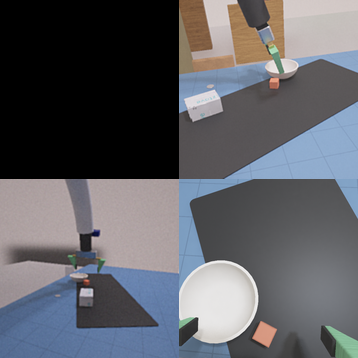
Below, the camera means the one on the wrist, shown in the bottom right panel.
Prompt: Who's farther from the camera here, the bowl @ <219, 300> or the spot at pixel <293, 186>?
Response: spot at pixel <293, 186>

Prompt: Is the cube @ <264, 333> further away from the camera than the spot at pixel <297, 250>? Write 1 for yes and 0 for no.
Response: 0

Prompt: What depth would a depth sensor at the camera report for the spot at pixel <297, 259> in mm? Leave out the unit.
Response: 219

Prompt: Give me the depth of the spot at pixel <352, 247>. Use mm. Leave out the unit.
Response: 221

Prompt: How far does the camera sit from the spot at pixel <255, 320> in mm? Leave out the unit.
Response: 202

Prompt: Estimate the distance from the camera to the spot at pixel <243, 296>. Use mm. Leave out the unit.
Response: 204

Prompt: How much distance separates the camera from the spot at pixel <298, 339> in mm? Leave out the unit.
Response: 195

